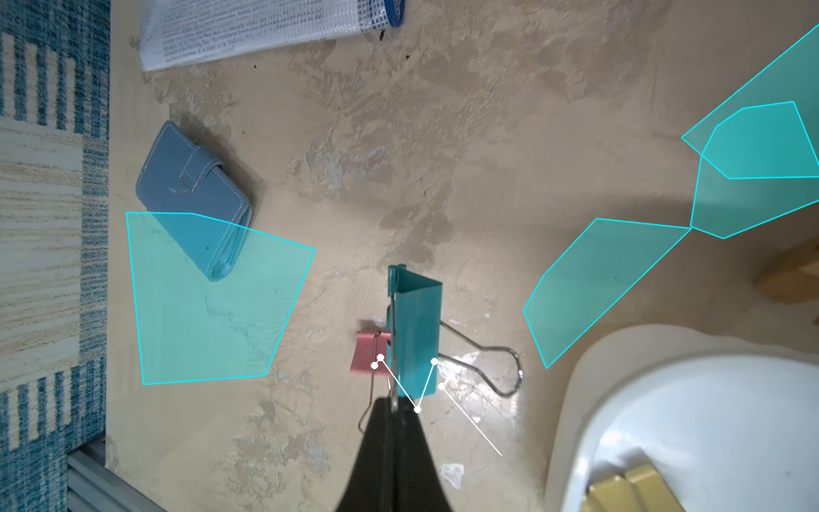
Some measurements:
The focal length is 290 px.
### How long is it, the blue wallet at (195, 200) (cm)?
10.0

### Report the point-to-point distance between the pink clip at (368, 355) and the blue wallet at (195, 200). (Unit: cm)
16.5

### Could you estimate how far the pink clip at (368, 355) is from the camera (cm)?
18.7

